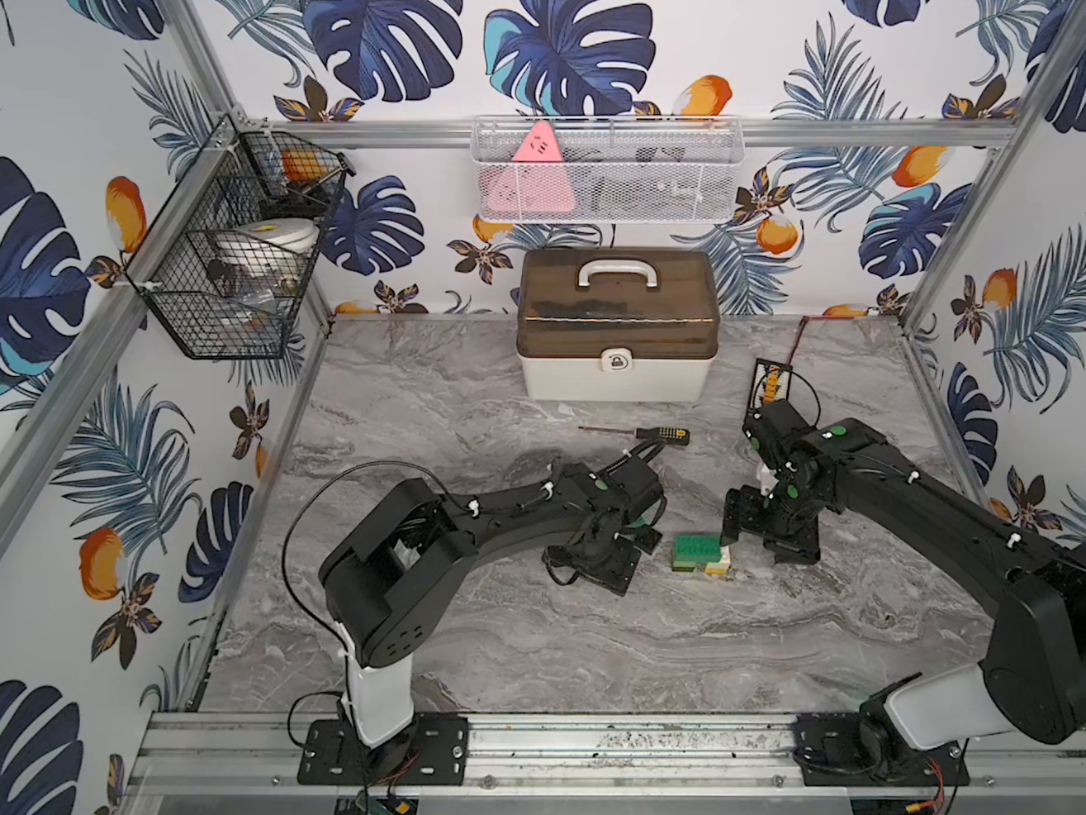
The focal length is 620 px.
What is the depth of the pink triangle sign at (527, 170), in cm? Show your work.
Real span ≈ 12.2 cm
Opposite edges: (527, 127), (527, 213)
Apparent span = 213 − 127 = 86 px
Distance = focal length × real span ÷ apparent span = 620 × 12.2 ÷ 86 = 88.0 cm
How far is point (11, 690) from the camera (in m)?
0.586
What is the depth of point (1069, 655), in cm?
43.2
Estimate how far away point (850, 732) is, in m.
0.768
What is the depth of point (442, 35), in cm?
85.4
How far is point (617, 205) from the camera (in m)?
0.920
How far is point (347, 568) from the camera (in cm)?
50.4
